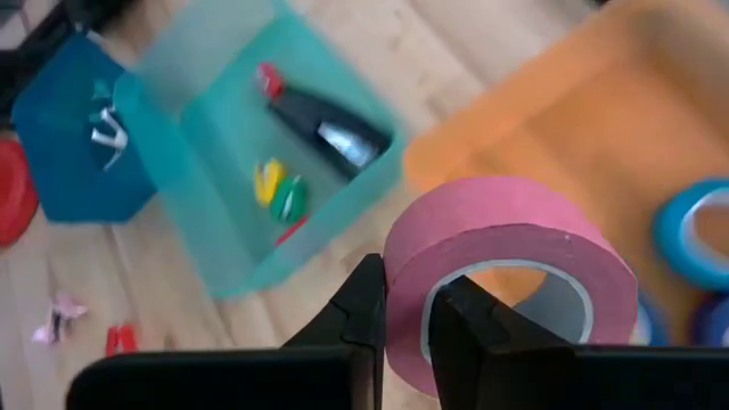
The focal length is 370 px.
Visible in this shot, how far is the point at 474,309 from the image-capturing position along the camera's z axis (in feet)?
0.23

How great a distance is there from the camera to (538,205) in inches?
3.47

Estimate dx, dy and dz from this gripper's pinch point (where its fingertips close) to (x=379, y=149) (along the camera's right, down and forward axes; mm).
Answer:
(-2, -62, 177)

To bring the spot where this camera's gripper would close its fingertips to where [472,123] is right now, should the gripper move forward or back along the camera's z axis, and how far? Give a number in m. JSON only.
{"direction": "forward", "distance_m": 0.137}

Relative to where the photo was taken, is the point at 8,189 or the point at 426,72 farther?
the point at 8,189

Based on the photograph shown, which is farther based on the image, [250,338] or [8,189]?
[8,189]

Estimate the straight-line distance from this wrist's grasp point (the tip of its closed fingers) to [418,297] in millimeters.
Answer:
24

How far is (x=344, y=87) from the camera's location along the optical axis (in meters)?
0.34

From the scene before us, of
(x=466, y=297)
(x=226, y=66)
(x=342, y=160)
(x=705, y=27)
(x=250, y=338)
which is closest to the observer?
(x=466, y=297)

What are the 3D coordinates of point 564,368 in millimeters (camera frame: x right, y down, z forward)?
(21, 17, 39)

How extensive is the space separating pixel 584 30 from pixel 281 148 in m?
0.26

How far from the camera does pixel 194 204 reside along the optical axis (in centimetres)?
34.4

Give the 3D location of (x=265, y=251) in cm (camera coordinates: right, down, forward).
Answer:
(-9.5, 4.1, 33.8)

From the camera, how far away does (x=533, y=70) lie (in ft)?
0.73

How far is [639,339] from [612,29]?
18.5 centimetres

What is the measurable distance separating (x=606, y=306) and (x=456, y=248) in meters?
0.04

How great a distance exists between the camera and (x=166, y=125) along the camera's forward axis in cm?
39.1

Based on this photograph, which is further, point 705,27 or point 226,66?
point 226,66

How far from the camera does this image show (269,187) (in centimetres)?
32.8

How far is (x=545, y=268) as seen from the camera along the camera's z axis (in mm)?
87

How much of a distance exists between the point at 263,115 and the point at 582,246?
0.34m

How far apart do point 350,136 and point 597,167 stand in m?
0.18

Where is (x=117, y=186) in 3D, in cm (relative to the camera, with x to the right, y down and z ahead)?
(-24.9, -2.0, 36.2)

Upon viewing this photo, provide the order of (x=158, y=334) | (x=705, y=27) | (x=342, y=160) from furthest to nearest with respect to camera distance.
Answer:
(x=158, y=334) > (x=342, y=160) > (x=705, y=27)

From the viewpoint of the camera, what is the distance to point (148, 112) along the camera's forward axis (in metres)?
0.38

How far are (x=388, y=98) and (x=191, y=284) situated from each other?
0.857ft

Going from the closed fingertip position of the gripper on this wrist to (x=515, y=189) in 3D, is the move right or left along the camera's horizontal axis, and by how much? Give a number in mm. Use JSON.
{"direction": "right", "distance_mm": 27}
